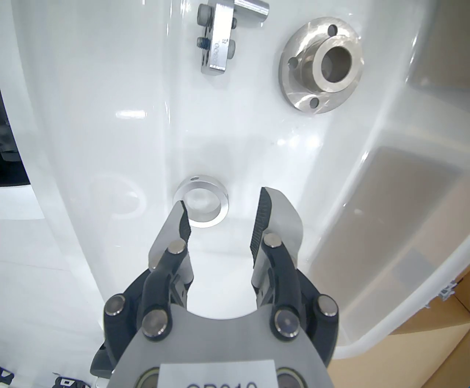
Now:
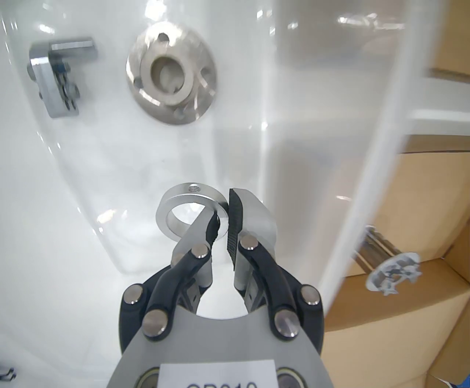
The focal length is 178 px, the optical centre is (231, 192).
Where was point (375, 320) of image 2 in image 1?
[399, 334]
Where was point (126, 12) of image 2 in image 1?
out of view
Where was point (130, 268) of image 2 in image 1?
hidden
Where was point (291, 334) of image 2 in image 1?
on the gripper
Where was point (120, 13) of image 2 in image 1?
out of view
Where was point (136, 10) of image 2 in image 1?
out of view
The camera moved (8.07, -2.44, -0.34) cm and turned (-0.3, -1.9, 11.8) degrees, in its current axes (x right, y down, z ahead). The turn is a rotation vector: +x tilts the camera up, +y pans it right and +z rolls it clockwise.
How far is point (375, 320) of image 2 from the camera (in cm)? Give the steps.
Match in image 1: (399, 334)
Lens distortion: too large to triangulate
Estimated depth ≈ 20.6 cm
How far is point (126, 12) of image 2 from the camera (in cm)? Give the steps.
Match in image 1: out of view, so can't triangulate
Estimated depth ≈ 9.9 cm
